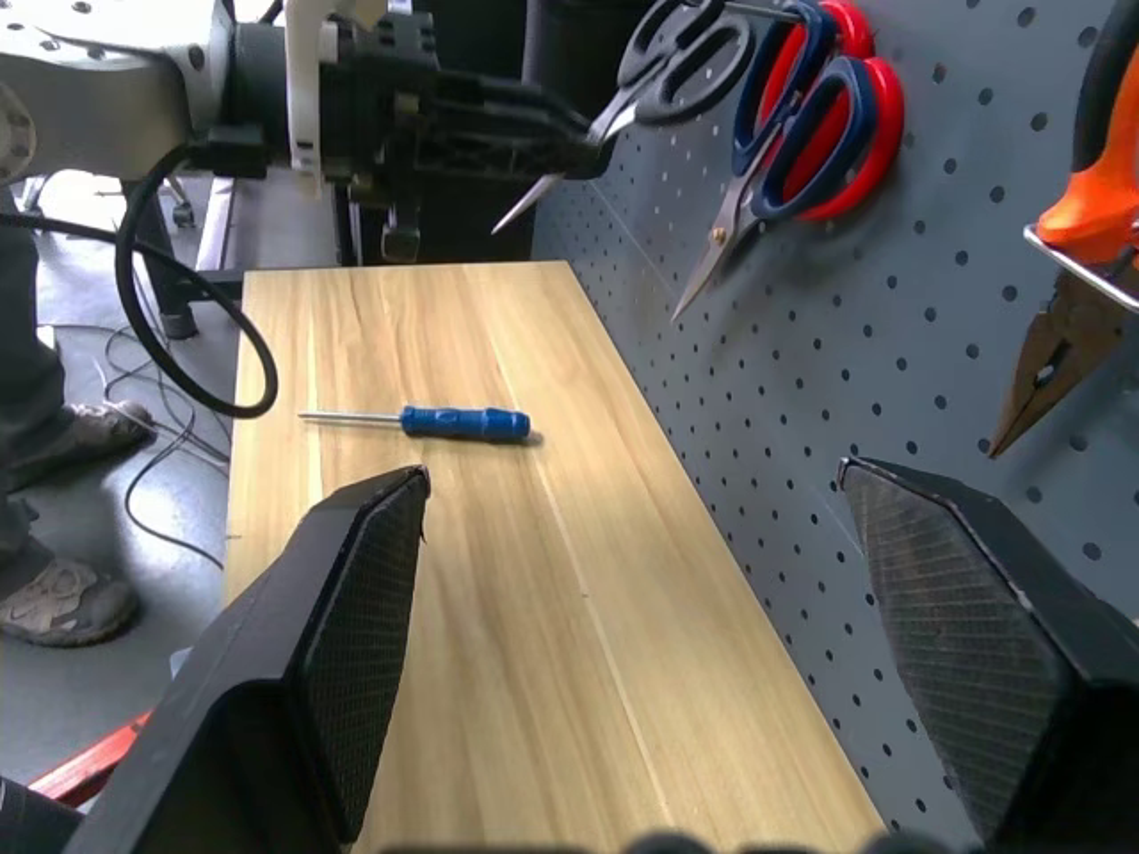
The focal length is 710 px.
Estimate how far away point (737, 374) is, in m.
0.40
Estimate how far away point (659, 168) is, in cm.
45.7
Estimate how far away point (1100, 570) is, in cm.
21.1
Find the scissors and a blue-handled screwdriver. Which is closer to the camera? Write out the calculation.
Scissors: at (815, 114), depth ≈ 27.3 cm
Blue-handled screwdriver: at (492, 426), depth ≈ 47.3 cm
Compare the depths: 27.3 < 47.3
Closer: scissors
